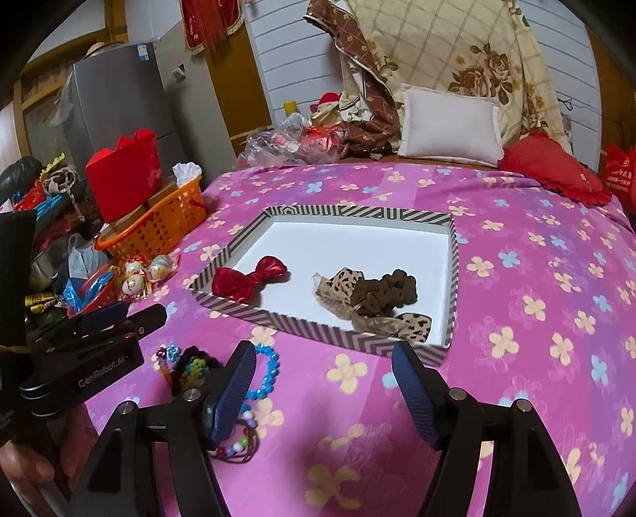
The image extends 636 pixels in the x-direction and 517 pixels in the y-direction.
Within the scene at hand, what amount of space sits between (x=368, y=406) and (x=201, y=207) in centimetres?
59.0

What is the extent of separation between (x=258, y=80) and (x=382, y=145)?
0.802m

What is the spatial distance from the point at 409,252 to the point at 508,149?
0.749 meters

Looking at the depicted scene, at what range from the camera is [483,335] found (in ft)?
0.681

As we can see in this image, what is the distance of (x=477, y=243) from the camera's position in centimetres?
31.2

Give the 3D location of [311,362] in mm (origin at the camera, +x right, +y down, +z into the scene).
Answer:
(-9, 79, 234)

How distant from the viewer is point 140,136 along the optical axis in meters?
0.363

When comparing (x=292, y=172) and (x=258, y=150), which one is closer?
(x=292, y=172)

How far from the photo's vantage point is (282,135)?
893 mm

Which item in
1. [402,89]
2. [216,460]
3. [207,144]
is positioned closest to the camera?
[216,460]

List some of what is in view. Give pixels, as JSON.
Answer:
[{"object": "bed", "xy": [537, 286]}]

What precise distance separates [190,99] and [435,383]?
1.825 meters

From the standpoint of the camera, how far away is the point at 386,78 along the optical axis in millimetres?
695

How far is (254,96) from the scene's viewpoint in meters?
1.011

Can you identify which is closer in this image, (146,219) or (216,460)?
(216,460)

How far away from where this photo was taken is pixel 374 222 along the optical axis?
1.235 feet

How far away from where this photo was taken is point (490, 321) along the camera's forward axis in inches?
8.53

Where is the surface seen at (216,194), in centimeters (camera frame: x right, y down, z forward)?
(-32.1, -27.2, 67.7)
